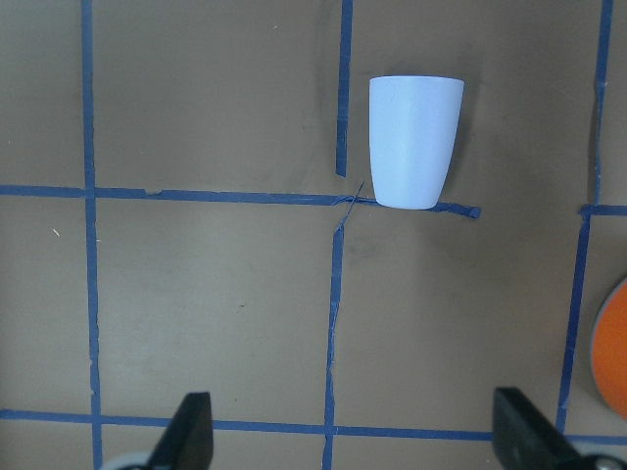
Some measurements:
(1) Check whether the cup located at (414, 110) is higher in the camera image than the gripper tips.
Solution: yes
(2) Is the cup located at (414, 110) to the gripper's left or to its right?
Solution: right
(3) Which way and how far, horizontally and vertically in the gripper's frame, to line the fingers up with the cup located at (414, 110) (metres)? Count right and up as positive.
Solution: 0.065, 0.137
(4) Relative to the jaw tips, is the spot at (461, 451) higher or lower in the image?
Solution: lower
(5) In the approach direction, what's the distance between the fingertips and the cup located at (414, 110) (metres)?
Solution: 0.217
